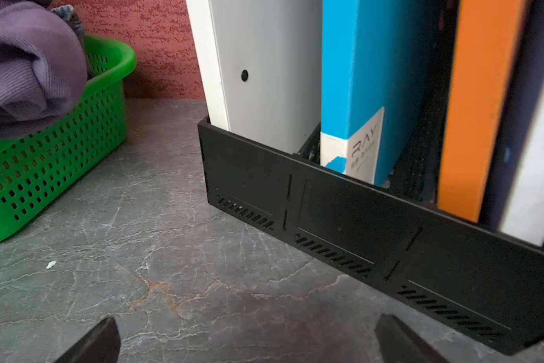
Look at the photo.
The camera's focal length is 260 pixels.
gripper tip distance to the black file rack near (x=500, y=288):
6 in
